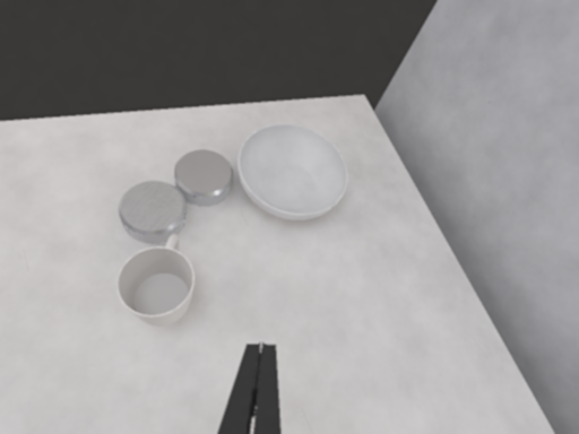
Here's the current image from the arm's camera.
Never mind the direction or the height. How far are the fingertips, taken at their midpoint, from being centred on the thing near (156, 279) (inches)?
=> 5.3 inches
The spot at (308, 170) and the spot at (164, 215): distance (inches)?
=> 9.7 inches
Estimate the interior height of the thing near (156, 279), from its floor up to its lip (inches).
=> 2.7 inches
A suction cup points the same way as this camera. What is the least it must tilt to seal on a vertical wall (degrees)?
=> 58 deg
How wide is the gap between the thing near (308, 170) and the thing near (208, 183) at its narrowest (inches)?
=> 0.3 inches
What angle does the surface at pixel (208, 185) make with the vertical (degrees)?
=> 90 deg
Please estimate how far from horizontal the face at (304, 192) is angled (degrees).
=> 0 deg
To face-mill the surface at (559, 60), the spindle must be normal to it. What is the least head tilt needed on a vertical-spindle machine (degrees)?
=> 90 deg
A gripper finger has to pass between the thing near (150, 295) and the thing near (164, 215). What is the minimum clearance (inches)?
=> 0.7 inches
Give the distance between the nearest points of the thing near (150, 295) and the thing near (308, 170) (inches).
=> 4.5 inches
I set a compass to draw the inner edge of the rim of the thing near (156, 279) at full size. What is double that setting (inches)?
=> 3.0 inches
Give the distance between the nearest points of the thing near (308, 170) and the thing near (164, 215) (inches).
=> 3.2 inches
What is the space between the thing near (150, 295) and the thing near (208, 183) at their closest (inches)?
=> 2.9 inches
